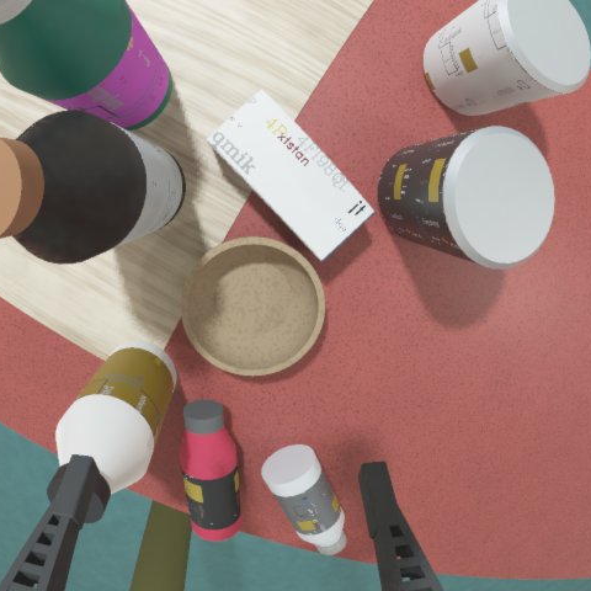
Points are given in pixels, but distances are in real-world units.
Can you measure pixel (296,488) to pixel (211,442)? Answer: roughly 0.07 m
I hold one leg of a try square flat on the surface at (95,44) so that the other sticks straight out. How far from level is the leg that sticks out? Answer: roughly 28°
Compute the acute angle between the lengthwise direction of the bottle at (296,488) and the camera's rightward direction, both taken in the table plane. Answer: roughly 68°
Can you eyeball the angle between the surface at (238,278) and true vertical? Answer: roughly 90°
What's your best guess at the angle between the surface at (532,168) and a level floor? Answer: roughly 0°
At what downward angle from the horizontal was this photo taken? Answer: roughly 74°
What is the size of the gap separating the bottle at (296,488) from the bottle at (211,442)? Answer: roughly 0.02 m
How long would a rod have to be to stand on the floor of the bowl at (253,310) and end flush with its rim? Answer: roughly 0.03 m
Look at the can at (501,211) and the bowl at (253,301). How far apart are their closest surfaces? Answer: roughly 0.06 m
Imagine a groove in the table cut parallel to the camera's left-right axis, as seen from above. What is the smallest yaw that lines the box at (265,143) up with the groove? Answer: roughly 48°
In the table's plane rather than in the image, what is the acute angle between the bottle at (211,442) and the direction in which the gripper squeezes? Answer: roughly 89°
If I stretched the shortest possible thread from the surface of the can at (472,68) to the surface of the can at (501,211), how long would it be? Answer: roughly 0.03 m
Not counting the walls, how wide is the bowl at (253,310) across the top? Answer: roughly 0.09 m
